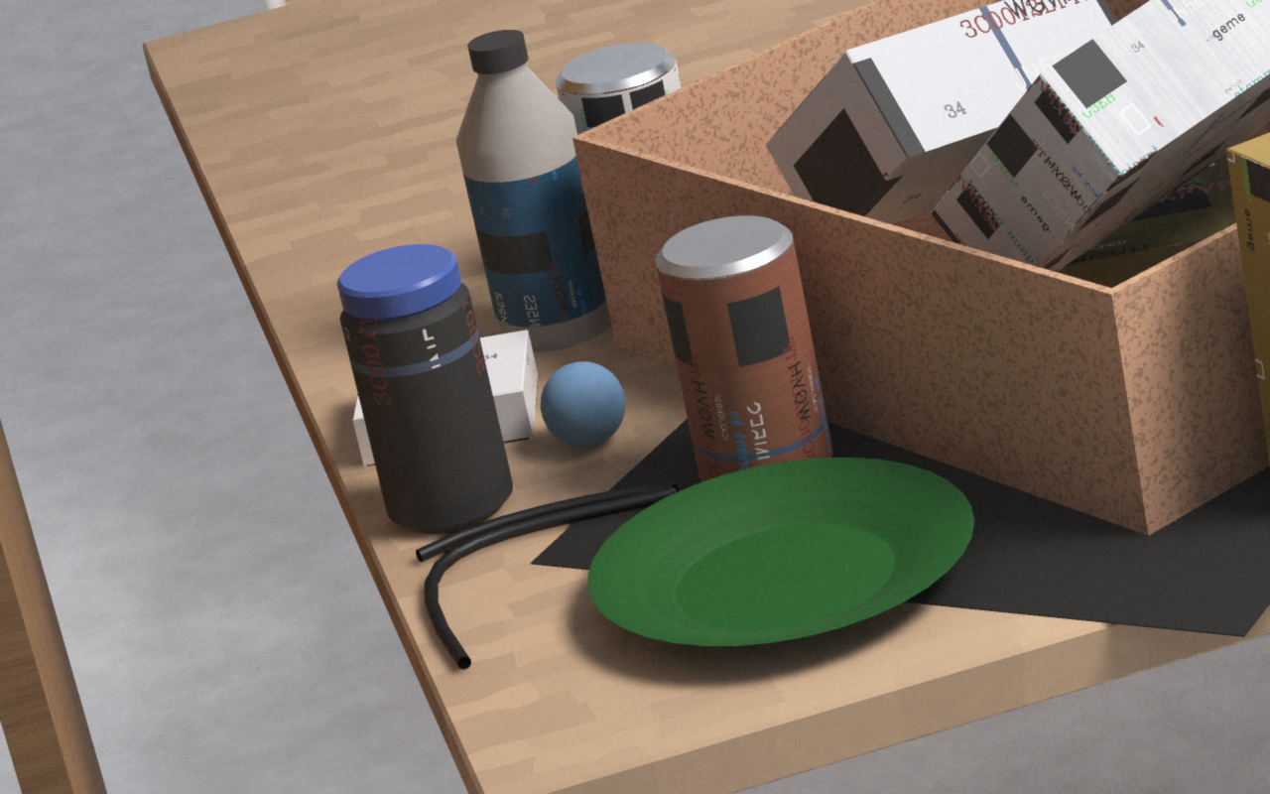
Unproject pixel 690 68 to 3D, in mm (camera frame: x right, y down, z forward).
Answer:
(34, -205, 2432)

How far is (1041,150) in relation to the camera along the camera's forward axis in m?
1.763

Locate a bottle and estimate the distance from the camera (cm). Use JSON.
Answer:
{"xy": [529, 200], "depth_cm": 203.7}

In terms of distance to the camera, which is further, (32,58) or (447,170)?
(32,58)

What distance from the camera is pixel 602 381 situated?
1.935m

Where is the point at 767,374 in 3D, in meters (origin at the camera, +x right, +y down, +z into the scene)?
(0.062, -0.011, 1.835)

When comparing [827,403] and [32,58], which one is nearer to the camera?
[827,403]

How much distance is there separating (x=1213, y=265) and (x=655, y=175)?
13.28 inches

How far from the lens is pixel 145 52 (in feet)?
8.792

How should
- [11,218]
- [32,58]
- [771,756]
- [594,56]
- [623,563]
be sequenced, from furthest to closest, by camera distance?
[32,58], [11,218], [594,56], [623,563], [771,756]

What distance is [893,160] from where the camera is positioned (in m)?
1.944

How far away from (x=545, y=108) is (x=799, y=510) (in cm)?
31.7

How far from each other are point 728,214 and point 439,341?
0.554 feet

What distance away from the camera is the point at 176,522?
413.5cm

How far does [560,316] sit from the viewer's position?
6.775 feet

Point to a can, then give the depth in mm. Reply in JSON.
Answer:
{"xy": [742, 344], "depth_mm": 1826}

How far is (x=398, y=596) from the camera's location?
1.843 meters

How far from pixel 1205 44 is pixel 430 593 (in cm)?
43.8

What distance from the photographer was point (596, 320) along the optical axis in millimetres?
2077
